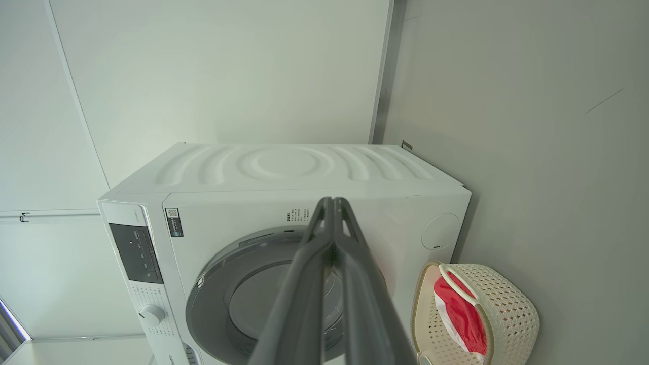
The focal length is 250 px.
what is distance of point [154, 55] to the camera
[1] 135.0cm
[2] 70.7cm
[3] 257.9cm
=> 2
What distance is point [505, 66] from the camera at?
[1] 41.9cm
[2] 21.3cm
=> 1
Please give distance of point [177, 19] from point [210, 71].
[1] 28.7cm
[2] 15.6cm
=> 2
For this image, determine the depth of point [476, 118].
[1] 142.5cm
[2] 48.3cm
[3] 83.0cm
[4] 28.1cm
=> 2
Camera distance of point [157, 118]?
[1] 78.8cm
[2] 140.5cm
=> 1
